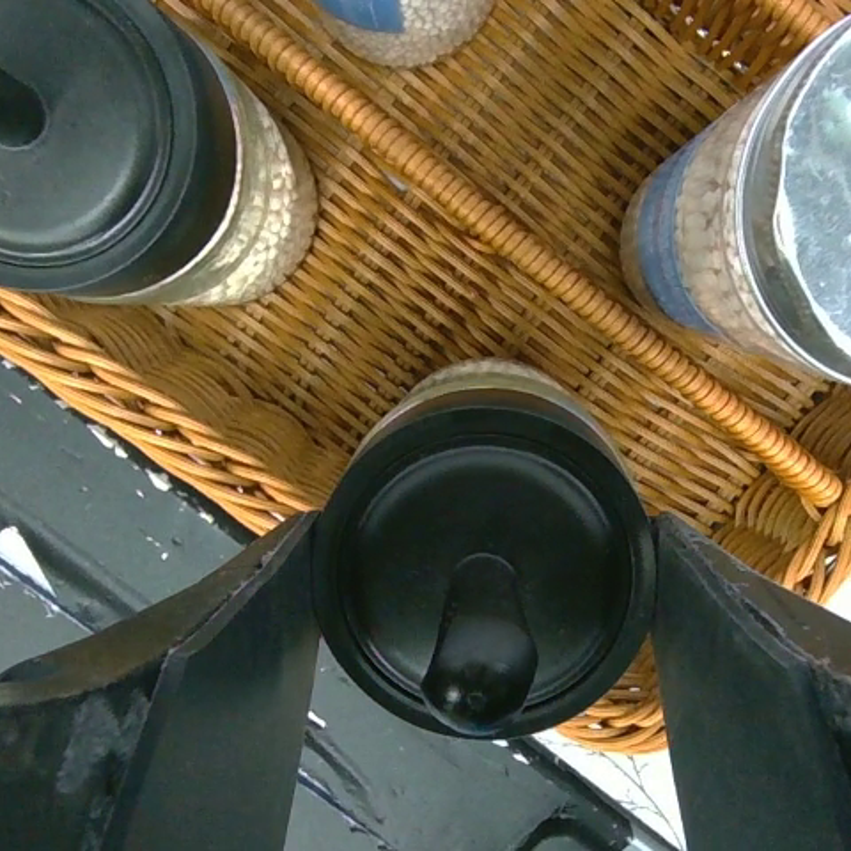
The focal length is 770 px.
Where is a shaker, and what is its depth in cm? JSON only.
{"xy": [401, 34], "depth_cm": 20.4}
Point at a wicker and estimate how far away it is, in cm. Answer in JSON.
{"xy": [484, 151], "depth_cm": 24.4}
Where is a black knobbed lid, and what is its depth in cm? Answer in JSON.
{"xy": [46, 128], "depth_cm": 13.2}
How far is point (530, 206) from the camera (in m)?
0.247
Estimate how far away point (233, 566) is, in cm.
11.2
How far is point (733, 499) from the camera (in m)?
0.268
